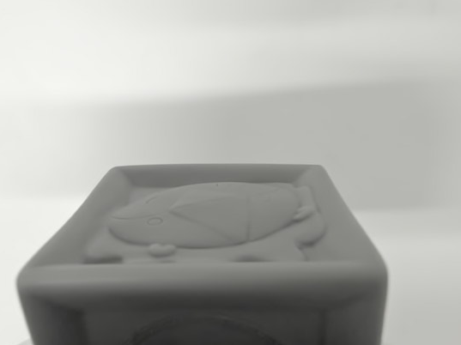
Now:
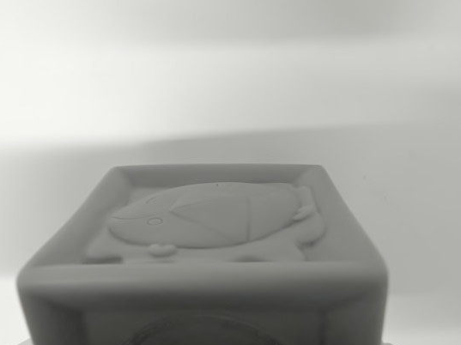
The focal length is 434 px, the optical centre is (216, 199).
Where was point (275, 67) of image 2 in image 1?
[256, 67]
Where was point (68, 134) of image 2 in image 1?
[121, 112]
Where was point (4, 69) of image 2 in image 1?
[81, 70]
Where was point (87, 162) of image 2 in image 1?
[133, 131]
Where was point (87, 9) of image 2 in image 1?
[135, 31]
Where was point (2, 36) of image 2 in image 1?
[80, 48]
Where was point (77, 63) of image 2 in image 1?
[128, 66]
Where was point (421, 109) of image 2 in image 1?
[352, 94]
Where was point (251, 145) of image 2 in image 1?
[241, 119]
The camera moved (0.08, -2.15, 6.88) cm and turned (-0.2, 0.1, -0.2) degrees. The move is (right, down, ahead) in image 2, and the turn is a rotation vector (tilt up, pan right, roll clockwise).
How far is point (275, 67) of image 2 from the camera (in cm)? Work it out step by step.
Same point in image 1: (256, 67)
Lens distortion: small
Without the rotation = (256, 67) rotated by (0.2, -0.1, 0.2) degrees = (256, 66)
Disparity in x = 256 - 275 = -19 px
Pixels from centre = 256 - 216 = 40 px
Depth = (focal length × move right - pixels from centre × move ahead) / disparity = (434 × 0.08 - 40 × 6.88) / (-19) = (34.72 - 275.2) / (-19) = -240.48 / (-19) = 12.7 cm
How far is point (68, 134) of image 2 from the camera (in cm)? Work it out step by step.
Same point in image 1: (121, 112)
Lens distortion: small
Without the rotation = (121, 112) rotated by (0.2, -0.1, 0.2) degrees = (120, 110)
Disparity in x = 120 - 68 = 52 px
Pixels from centre = 120 - 216 = -96 px
Depth = (focal length × move right - pixels from centre × move ahead) / disparity = (434 × 0.08 - (-96) × 6.88) / 52 = (34.72 - (-660.48)) / 52 = 695.2 / 52 = 13.4 cm
